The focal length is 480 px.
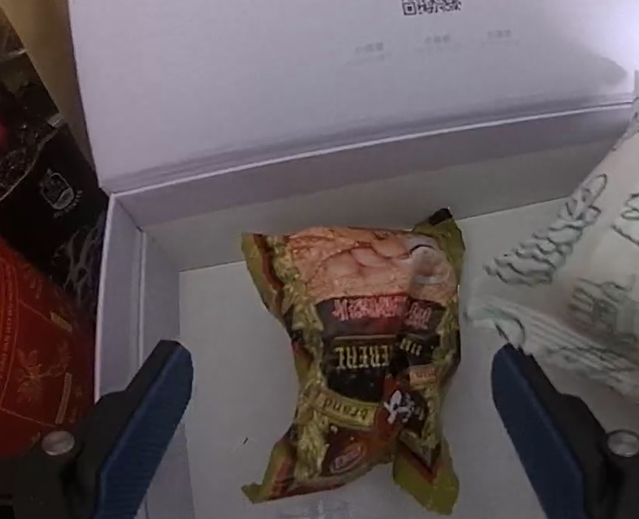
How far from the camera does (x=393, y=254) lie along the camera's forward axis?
0.140 metres

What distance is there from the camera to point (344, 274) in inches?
5.07

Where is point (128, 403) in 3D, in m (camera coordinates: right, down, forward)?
(-0.039, 0.030, 0.089)

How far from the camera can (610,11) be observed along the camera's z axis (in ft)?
0.406

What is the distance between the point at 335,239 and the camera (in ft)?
0.460

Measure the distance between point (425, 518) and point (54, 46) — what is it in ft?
0.681

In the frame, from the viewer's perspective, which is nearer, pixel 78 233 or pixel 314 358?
pixel 314 358

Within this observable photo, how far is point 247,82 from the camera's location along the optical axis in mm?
131

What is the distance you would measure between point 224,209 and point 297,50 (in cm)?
5.8

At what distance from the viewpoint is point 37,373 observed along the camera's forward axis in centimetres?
12.8

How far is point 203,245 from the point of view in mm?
171

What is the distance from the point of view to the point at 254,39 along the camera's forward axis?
12.6 centimetres

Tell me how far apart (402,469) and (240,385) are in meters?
0.066

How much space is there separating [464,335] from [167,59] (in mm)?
135

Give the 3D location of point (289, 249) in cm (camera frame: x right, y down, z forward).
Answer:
(-0.9, -0.3, 13.7)

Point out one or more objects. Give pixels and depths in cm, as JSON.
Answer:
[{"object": "crumpled green-and-brown snack packet", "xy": [367, 345], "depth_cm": 11.9}, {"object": "open white box", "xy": [143, 306], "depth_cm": 14.7}]

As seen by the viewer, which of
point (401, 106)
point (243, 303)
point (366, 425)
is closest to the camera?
point (366, 425)

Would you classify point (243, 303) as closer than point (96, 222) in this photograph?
Yes
